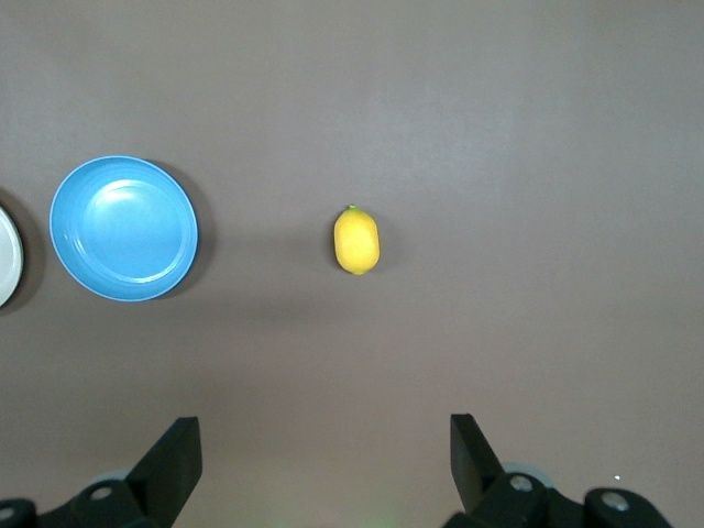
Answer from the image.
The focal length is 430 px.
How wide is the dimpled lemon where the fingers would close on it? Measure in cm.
5.5
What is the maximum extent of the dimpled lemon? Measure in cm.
8.6
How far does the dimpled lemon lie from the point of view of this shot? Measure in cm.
53.6
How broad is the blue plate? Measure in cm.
19.8
